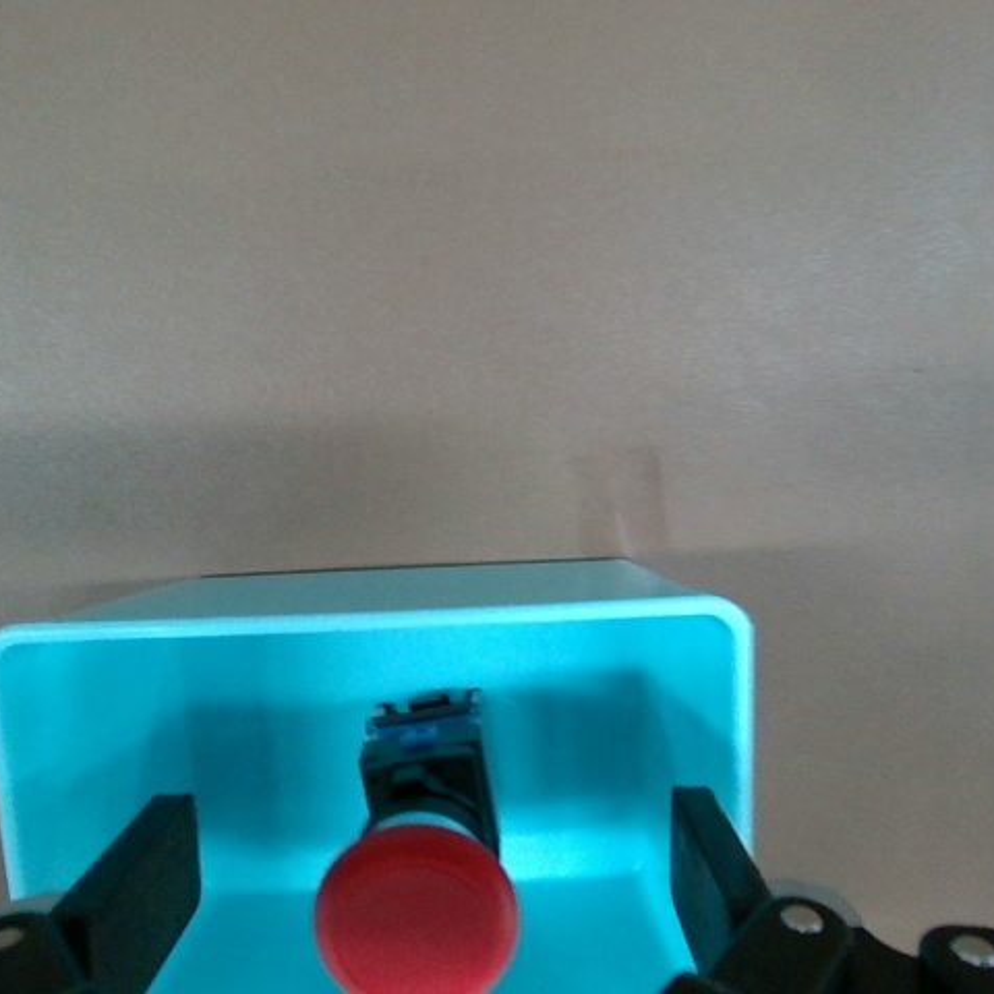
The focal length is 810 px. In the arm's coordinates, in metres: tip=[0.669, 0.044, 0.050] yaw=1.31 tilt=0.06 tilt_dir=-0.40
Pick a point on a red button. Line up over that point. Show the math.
Red button: pixel (415, 914)
Going straight down, the gripper lands at: (438, 809)
Error right in the picture: about -0.005 m
Error up in the picture: about -0.014 m
Picture right, in the arm's axes = (cos(yaw), sin(yaw)) = (cos(1.31), sin(1.31)) = (0.258, 0.966)
Picture up, in the arm's axes = (-sin(yaw), cos(yaw)) = (-0.966, 0.258)
Move = error right * picture right + error up * picture up = -0.005 * (0.258, 0.966) + (-0.014) * (-0.966, 0.258) = (0.012, -0.008) m
New position = tip + move = (0.669, 0.044) + (0.012, -0.008) = (0.681, 0.036) m
Length of the move = sqrt(0.012^2 + (-0.008)^2) = 0.014 m
Lined up before the move (within 0.02 m)? 0.014 < 0.02, so yes
